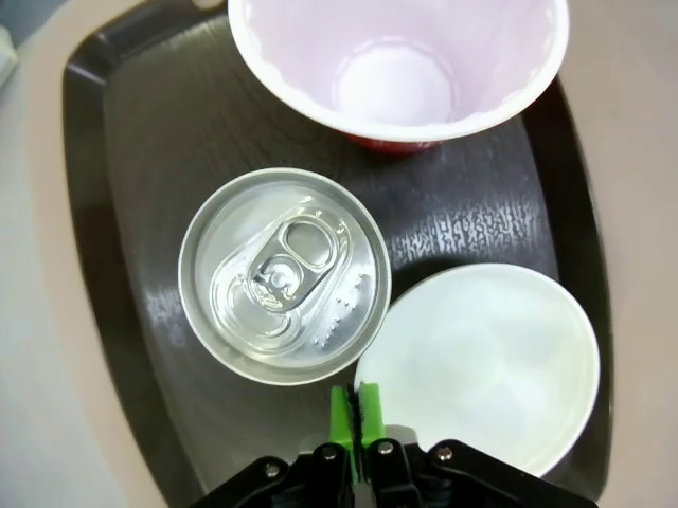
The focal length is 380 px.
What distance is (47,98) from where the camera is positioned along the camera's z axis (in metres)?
0.20

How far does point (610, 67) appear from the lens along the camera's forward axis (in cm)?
17.6

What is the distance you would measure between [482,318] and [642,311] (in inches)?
5.36

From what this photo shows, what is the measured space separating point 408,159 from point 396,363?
0.341 ft

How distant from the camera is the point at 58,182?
0.20m

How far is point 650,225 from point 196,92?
288 millimetres

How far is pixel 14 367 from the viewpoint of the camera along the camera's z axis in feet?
0.72

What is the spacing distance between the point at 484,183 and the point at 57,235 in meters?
0.26

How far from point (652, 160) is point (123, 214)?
1.084ft

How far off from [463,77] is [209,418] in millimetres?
241

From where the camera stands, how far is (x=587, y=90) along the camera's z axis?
18.0 cm

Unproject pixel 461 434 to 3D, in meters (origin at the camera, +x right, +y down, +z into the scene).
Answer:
(0.062, 0.081, 0.162)

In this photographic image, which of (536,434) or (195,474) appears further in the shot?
(195,474)

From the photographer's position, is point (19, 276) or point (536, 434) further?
point (19, 276)

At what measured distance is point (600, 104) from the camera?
180 mm

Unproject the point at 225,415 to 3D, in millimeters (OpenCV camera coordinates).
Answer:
(-63, 92, 213)

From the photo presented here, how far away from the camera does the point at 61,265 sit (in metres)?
0.21

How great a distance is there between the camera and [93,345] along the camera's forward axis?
0.697 ft

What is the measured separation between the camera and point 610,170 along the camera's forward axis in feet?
0.60

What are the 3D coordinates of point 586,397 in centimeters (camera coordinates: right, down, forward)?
(12.6, 6.7, 15.2)
